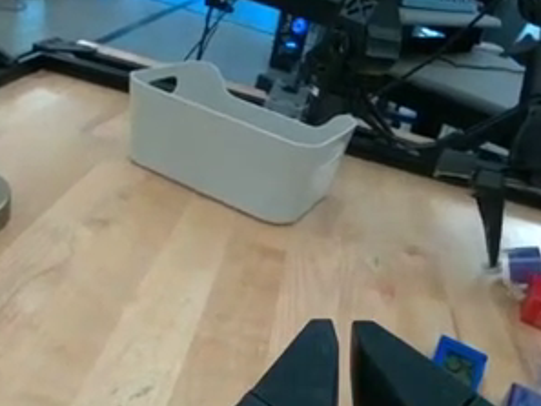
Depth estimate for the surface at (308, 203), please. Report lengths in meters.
0.554 meters
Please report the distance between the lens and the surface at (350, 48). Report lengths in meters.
0.697 meters
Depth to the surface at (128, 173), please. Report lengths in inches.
21.9 inches
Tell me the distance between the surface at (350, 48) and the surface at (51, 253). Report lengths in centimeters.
43.1 centimeters
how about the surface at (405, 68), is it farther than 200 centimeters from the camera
nope
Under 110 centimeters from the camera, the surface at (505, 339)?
yep
